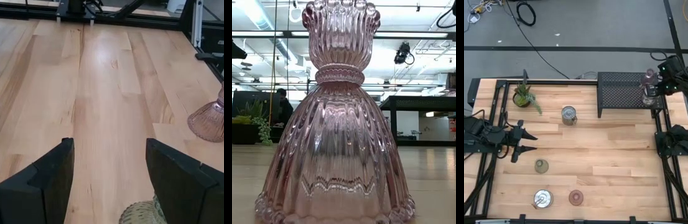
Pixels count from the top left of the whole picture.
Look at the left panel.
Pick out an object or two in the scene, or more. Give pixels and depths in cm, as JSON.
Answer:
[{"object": "olive holder", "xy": [145, 213], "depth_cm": 23.7}]

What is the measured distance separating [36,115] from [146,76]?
266 mm

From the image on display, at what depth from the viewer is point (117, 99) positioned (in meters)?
0.40

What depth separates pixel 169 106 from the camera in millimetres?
409

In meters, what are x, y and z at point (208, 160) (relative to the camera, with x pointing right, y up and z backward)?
(0.149, -0.076, -0.327)

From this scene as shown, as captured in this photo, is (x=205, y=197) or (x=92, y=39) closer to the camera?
(x=205, y=197)

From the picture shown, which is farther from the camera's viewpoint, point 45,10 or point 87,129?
point 45,10

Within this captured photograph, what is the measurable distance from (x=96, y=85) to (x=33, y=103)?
0.14m

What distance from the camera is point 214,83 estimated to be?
0.49 metres

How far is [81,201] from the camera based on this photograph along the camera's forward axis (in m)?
0.25

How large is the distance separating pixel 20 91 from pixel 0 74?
73mm

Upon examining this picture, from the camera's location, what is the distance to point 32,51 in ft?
1.61

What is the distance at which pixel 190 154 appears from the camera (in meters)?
0.33

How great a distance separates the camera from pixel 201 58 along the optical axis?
0.57 meters

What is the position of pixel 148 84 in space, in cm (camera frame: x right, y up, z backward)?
(7.9, 6.1, -45.5)

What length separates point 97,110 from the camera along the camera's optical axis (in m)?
0.37
